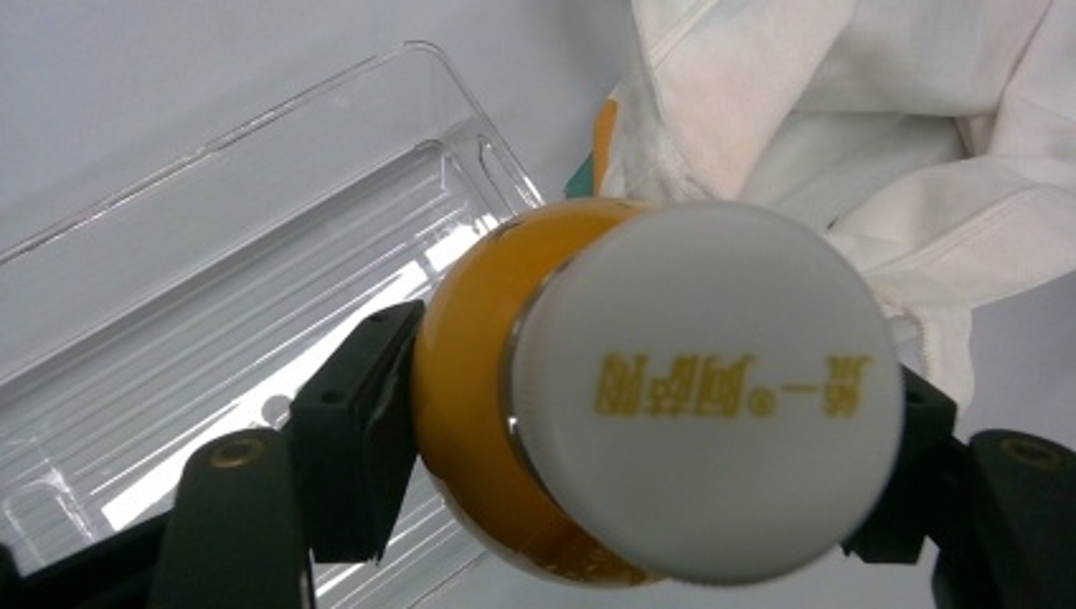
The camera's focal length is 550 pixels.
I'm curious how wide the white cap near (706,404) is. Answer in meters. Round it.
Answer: 0.03
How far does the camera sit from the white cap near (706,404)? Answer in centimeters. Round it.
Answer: 5
